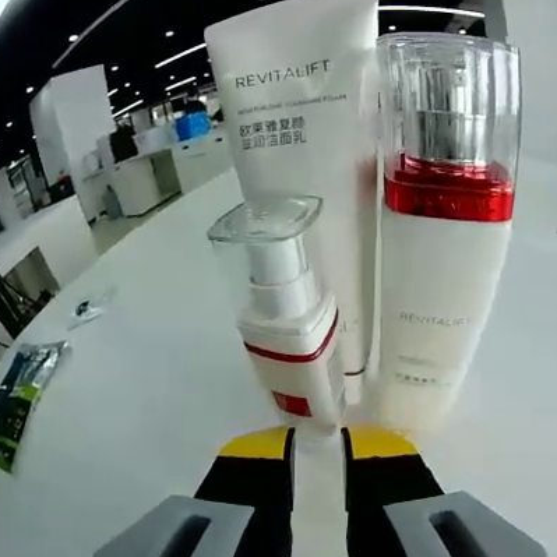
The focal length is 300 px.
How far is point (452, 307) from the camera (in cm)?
8.4
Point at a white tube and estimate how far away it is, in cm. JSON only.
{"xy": [305, 137], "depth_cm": 7.9}
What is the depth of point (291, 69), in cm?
6.8
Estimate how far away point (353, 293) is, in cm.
10.9
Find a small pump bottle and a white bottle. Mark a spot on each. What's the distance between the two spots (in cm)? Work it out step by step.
Small pump bottle: pixel (288, 341), depth ≈ 8.6 cm
White bottle: pixel (444, 235), depth ≈ 7.1 cm
Offset in the image plane ≈ 5.1 cm
Depth offset = 8.6 − 7.1 = 1.5 cm
Total distance = √(offset in the image plane² + depth offset²) = √(5.1² + 1.5²) = 5.3 cm
